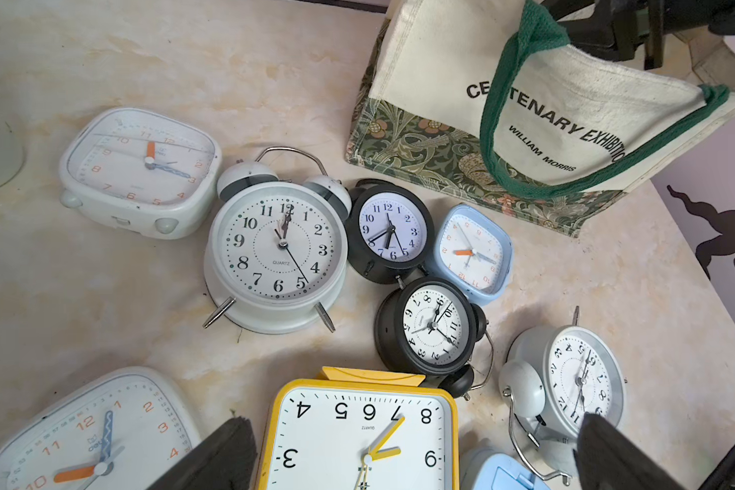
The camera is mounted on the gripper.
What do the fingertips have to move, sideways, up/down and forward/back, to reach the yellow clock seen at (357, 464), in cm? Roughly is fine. left: 4, down: 16, forward: 9
